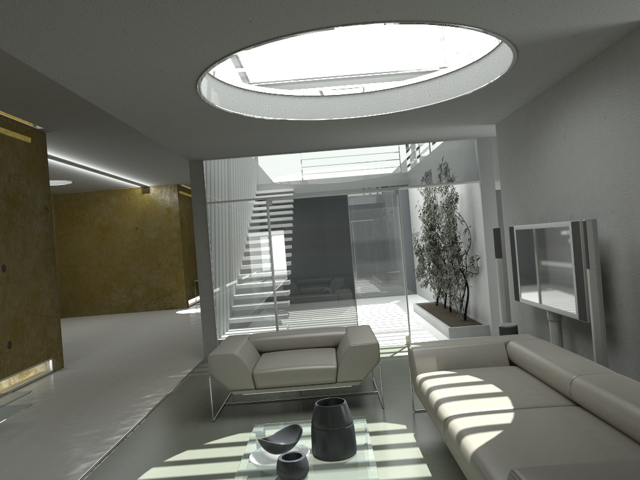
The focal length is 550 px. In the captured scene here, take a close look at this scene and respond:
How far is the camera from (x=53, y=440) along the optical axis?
4.58 meters

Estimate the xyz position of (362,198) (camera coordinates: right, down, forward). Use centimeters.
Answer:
(57, -56, 745)

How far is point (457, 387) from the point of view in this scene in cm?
368

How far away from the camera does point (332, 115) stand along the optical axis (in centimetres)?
562

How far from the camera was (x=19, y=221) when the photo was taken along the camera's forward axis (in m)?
6.90

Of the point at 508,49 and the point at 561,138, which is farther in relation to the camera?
the point at 561,138

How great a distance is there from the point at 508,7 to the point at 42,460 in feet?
14.6

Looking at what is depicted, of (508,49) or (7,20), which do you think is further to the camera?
(508,49)

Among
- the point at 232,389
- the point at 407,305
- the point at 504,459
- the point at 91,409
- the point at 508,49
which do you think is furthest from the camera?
the point at 407,305

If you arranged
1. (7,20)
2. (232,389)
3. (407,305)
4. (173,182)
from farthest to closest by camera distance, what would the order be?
(173,182), (407,305), (232,389), (7,20)

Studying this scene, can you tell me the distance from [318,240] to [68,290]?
9.90m

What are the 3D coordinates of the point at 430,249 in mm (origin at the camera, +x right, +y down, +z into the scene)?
(1789, 157, 8986)

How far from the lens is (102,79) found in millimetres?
3816

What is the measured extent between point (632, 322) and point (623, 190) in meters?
0.95

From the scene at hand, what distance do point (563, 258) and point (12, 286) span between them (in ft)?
19.9

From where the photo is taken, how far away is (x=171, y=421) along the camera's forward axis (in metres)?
4.85

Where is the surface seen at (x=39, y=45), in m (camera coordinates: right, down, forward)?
(-1.59, -1.10, 3.14)

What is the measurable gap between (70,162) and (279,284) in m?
5.36

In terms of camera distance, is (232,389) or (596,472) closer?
(596,472)

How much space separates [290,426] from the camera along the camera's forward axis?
3.53 m

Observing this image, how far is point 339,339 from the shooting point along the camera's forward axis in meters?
5.46

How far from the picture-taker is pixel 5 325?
6.45m

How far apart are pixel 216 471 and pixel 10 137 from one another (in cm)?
529
